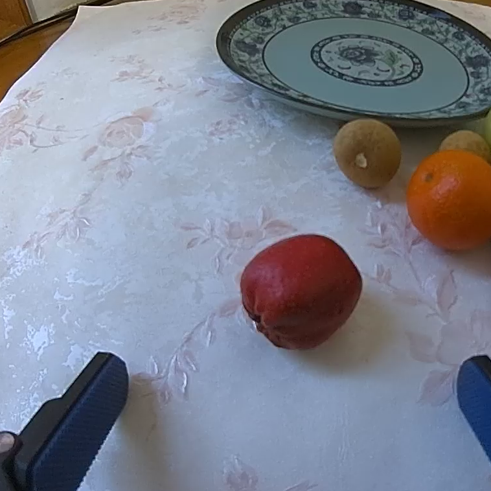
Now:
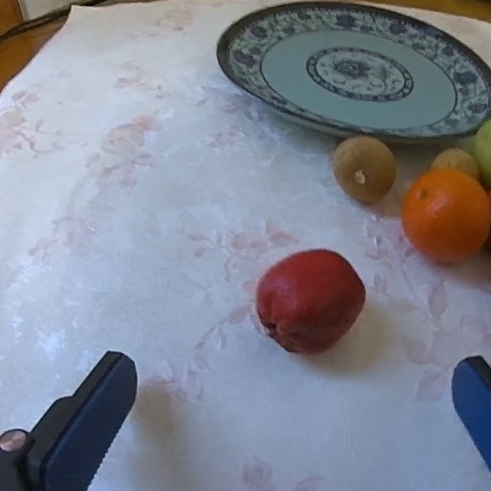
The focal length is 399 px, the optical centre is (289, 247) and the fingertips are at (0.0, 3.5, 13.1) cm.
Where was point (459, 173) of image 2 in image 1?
[468, 154]
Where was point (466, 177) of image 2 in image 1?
[476, 158]
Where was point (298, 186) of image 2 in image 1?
[299, 173]
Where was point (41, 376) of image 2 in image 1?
[29, 371]
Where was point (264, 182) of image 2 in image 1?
[263, 170]
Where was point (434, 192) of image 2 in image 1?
[440, 174]
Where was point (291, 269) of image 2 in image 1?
[276, 255]
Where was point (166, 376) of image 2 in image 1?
[152, 372]
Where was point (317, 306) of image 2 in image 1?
[305, 295]
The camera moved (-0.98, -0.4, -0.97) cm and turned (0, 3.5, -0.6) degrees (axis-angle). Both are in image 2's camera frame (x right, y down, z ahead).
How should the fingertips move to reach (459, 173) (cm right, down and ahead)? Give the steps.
In image 1: (468, 154)
Lens distortion: too large to triangulate
Depth ~ 13.8 cm
Right of the camera ~ 6.4 cm
Down from the camera ~ -2.7 cm
Offset = (right, down, depth) - fingertips = (6.4, -2.7, 13.8) - (0.0, 3.5, 13.1) = (6.4, -6.2, 0.7) cm
Would closing now pinch that exact spot? no
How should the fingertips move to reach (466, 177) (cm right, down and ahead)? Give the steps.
In image 1: (476, 158)
Lens distortion: too large to triangulate
Depth ~ 13.7 cm
Right of the camera ~ 6.6 cm
Down from the camera ~ -2.6 cm
Offset = (right, down, depth) - fingertips = (6.6, -2.6, 13.7) - (0.0, 3.5, 13.1) = (6.6, -6.1, 0.6) cm
Would closing now pinch that exact spot? no
